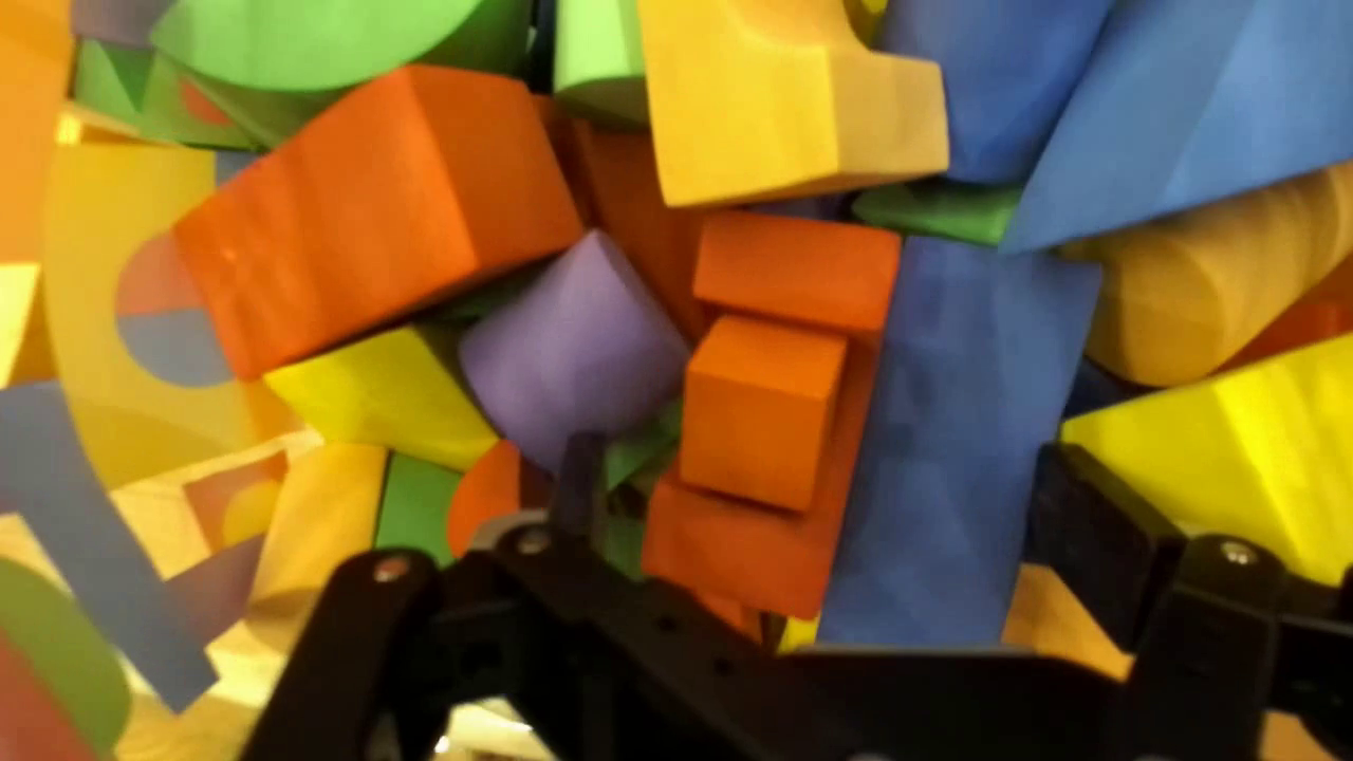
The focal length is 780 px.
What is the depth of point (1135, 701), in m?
0.076
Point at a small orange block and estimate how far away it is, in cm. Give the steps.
Location: (805, 271)
Edges: (699, 243), (891, 289)
Span in pixels = √((891 − 699)² + (289 − 243)²) = 197 px
Actual span ≈ 3.6 cm
Distance = focal length × actual span ÷ span in pixels = 780 × 3.6 ÷ 197 = 14.3 cm
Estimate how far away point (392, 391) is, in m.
0.168
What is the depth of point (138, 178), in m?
0.158
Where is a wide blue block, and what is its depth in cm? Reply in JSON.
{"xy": [988, 318], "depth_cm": 14.9}
